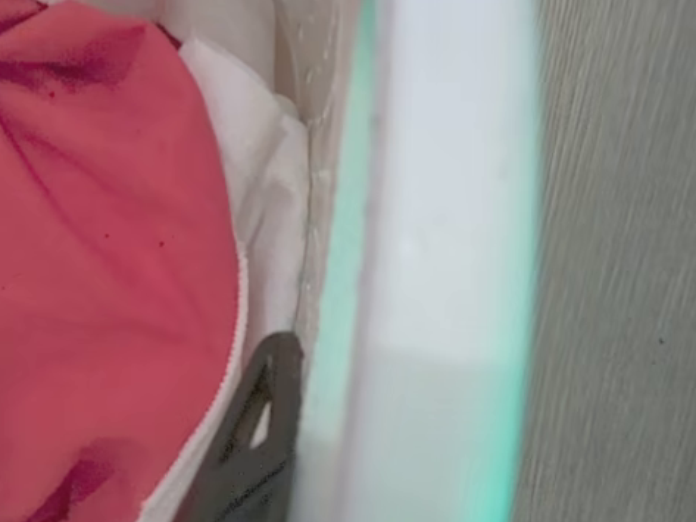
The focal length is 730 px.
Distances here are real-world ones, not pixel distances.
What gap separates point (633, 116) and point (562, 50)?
0.04 m

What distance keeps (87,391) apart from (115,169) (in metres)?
0.05

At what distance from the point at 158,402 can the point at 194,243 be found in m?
0.03

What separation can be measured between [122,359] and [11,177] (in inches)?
1.69

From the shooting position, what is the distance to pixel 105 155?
0.15 m

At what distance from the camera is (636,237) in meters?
0.28

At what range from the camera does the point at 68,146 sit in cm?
14.7

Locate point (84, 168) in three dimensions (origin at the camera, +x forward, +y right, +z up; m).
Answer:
(0.148, -0.054, 0.019)

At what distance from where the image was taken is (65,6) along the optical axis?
146 mm

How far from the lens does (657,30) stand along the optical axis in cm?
27.4

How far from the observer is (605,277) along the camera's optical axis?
288mm

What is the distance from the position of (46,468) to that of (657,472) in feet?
0.79

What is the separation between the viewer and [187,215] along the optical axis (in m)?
0.15

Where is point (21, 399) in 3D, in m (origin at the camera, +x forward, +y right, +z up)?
(0.149, -0.068, -0.029)

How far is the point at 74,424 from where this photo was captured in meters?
0.15

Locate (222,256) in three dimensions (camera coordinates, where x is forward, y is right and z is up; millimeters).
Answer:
(150, -26, 1)

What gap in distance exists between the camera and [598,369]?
0.961ft

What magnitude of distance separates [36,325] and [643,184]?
22.7 centimetres
